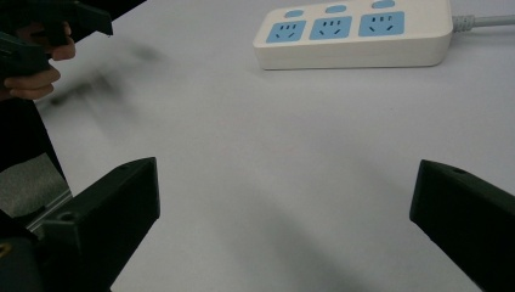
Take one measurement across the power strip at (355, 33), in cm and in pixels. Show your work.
Physical size: about 16.4 cm
Edge pixels: (256, 36), (452, 32)
Size in pixels = sqrt((452 - 256)^2 + (36 - 32)^2) = 196 px
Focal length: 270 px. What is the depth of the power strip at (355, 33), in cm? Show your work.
Depth = focal length * physical size / size in pixels = 270 * 16.4 / 196 = 22.6 cm
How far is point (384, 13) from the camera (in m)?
0.229
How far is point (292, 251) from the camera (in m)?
0.164
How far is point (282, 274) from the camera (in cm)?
15.8
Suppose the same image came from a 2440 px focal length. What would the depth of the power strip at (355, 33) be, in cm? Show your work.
Depth = focal length * physical size / size in pixels = 2440 * 16.4 / 196 = 204.2 cm
